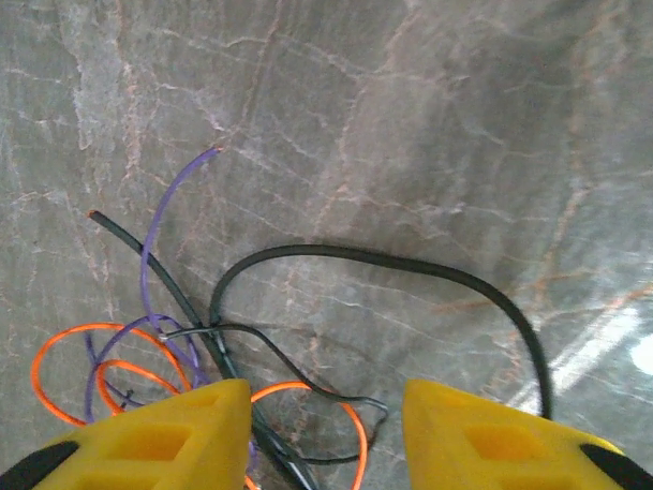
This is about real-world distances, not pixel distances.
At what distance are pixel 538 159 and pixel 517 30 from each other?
28 millimetres

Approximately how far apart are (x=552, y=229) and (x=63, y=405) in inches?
8.95

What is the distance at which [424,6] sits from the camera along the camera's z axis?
9.4 cm

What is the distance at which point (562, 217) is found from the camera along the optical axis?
9.8 cm

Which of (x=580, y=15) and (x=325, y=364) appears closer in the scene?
(x=580, y=15)

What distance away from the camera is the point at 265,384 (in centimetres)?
15.0

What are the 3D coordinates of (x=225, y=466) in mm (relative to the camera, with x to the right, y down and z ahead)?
(-18, 40, 74)

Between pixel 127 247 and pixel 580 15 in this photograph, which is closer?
pixel 580 15

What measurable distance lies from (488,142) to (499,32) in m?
0.02

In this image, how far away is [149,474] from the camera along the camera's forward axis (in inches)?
2.29

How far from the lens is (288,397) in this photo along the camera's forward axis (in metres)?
0.15

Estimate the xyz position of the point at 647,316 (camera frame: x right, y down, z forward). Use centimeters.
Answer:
(7.5, 1.7, 9.8)

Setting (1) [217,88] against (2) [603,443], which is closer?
(2) [603,443]

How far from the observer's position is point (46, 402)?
205 mm

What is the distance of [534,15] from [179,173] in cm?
10.6

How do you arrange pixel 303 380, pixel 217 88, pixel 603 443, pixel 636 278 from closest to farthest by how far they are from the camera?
pixel 603 443 → pixel 636 278 → pixel 217 88 → pixel 303 380

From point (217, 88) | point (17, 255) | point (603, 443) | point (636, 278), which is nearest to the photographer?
point (603, 443)

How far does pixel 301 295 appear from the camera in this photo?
13.2 centimetres

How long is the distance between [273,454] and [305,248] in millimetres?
84

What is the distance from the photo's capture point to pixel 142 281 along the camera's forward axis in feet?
0.51

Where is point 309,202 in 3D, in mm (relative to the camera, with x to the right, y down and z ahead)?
(-5, -12, 121)

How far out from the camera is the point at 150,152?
13.6cm

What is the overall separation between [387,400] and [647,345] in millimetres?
71
